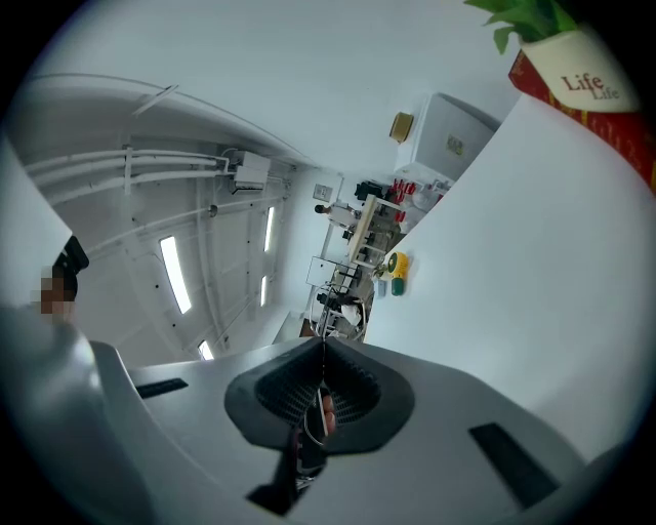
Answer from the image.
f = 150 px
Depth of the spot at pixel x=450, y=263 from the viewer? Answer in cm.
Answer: 33 cm
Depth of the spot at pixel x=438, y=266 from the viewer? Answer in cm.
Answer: 37 cm
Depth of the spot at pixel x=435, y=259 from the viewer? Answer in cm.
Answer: 40 cm
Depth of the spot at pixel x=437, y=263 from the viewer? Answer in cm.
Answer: 38 cm
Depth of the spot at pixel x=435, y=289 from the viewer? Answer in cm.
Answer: 35 cm
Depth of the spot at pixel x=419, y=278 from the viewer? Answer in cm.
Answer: 44 cm
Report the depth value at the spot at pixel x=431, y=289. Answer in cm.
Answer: 36 cm
